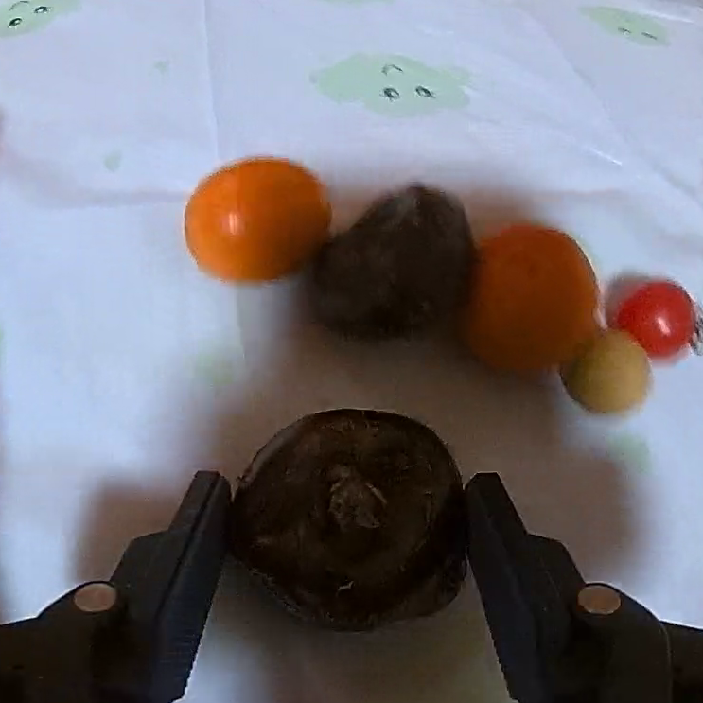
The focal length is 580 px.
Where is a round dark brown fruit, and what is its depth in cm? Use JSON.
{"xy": [346, 516], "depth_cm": 9.6}
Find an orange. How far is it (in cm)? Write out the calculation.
Pixel: (256, 217)
Endpoints: (184, 219), (329, 219)
Size in the image = 329 - 184 = 145 px
Physical size: about 3.7 cm
Distance = focal length * physical size / size in the image = 580 * 3.7 / 145 = 14.8 cm
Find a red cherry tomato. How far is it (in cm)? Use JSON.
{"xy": [657, 310], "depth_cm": 15.2}
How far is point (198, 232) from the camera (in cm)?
14.2
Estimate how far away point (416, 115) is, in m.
0.211
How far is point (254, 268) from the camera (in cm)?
14.5
